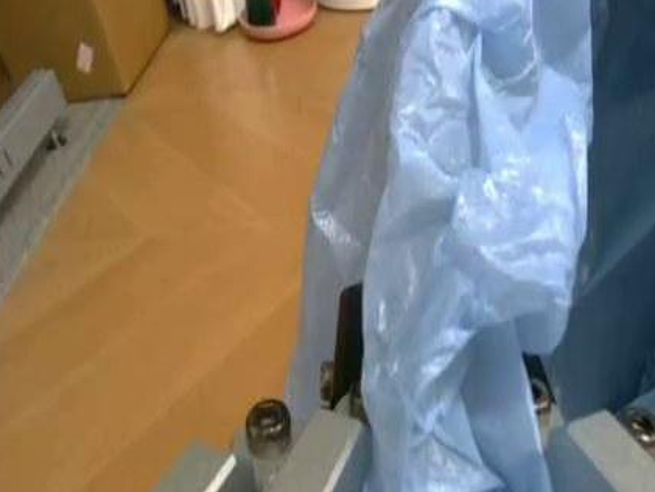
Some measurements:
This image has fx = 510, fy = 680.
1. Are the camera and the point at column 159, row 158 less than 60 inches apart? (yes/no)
yes
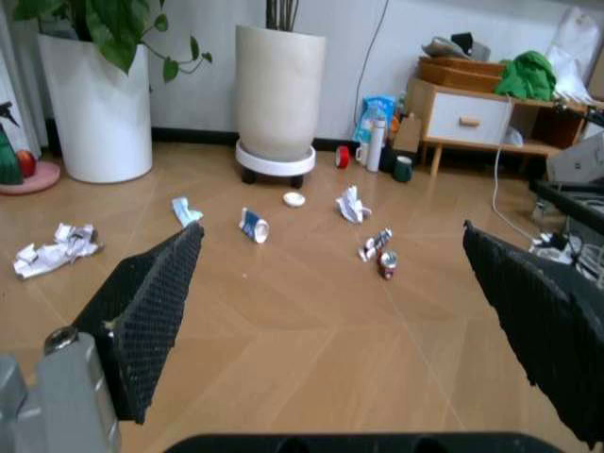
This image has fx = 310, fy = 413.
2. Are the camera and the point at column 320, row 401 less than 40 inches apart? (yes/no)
yes
